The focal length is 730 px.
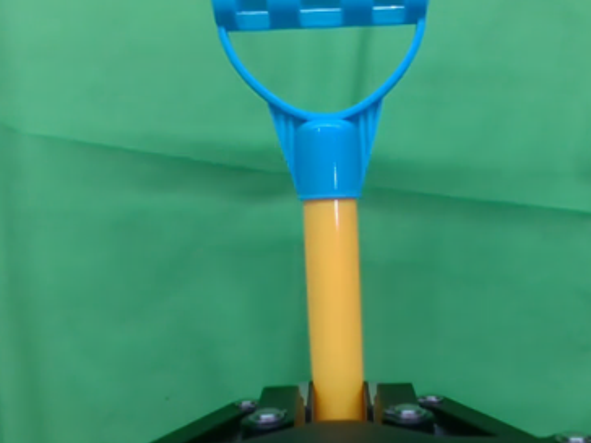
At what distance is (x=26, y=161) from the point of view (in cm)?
33.1

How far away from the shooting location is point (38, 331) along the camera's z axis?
0.31 m

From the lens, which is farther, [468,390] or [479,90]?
[479,90]

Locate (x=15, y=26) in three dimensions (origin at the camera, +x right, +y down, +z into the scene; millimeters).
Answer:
(-128, -89, 345)

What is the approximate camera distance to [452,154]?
1.088 feet

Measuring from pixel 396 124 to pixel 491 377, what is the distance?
0.12m

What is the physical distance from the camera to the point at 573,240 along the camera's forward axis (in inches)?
12.70

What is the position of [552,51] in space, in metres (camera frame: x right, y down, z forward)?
(0.124, -0.082, 0.343)

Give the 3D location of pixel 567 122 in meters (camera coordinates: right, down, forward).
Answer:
(0.127, -0.046, 0.335)

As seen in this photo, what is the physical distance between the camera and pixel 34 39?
0.34 metres

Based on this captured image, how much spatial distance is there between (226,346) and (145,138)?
3.92 inches

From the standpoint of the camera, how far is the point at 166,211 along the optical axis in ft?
1.07

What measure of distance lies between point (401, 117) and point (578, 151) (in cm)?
8.4

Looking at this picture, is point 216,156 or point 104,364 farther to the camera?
point 216,156

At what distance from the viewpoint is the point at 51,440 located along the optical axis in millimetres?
305

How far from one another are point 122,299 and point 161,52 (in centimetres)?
11.4

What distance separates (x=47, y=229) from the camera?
0.32 m

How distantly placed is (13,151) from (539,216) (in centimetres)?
23.5

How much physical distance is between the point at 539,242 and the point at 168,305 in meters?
0.17

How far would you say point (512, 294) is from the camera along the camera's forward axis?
0.32 m
